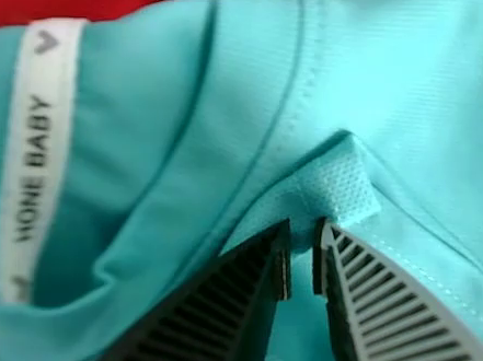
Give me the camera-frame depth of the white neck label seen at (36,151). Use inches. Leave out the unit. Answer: 4.8
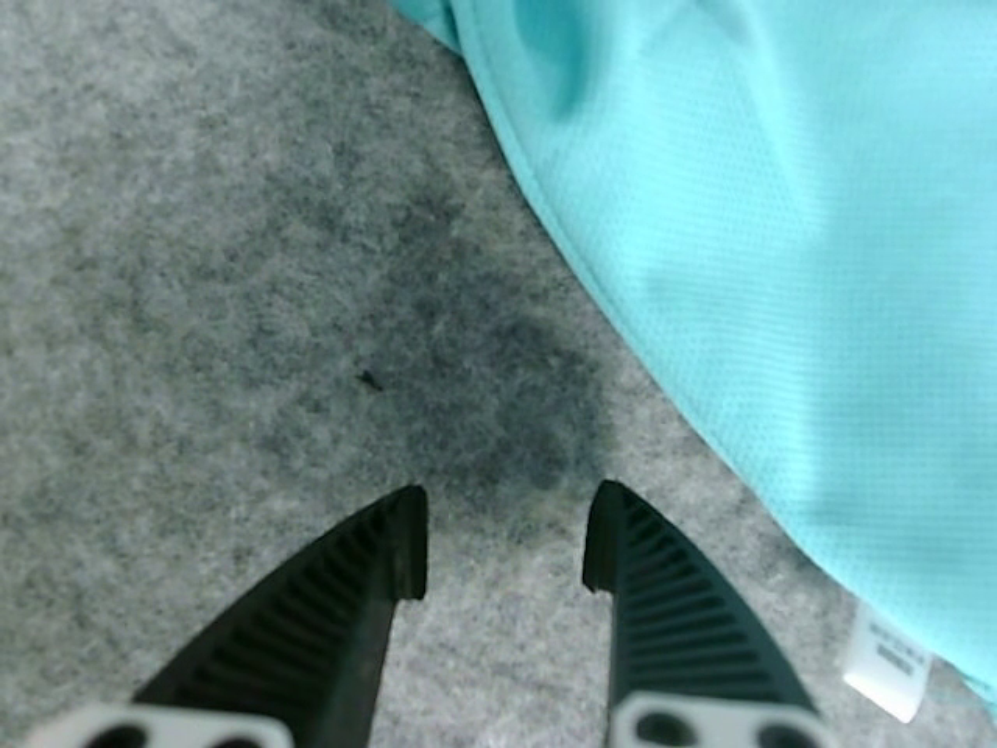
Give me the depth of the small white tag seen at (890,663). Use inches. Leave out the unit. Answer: 5.5
